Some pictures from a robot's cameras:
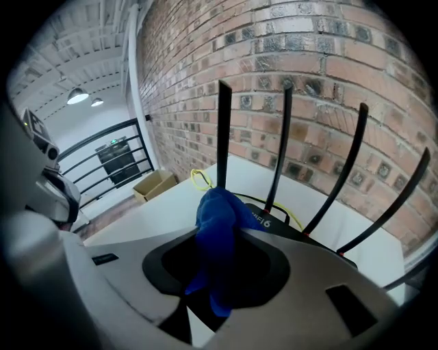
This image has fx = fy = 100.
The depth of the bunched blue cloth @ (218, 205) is 10.4 cm.
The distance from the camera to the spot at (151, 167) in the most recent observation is 140.5 cm.
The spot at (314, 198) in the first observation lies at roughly 23.1 cm from the camera.
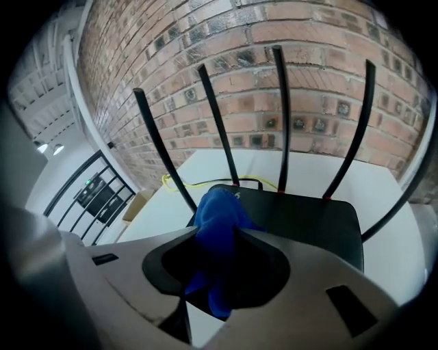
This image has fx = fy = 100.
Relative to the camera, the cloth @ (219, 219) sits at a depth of 9.0 cm.
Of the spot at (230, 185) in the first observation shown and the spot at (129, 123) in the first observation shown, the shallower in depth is the spot at (230, 185) in the first observation shown.
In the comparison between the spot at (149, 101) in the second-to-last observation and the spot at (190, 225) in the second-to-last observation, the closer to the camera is the spot at (190, 225) in the second-to-last observation.
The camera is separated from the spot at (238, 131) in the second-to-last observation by 38.3 cm.
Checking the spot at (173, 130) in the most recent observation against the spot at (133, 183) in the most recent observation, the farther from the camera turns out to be the spot at (133, 183) in the most recent observation.
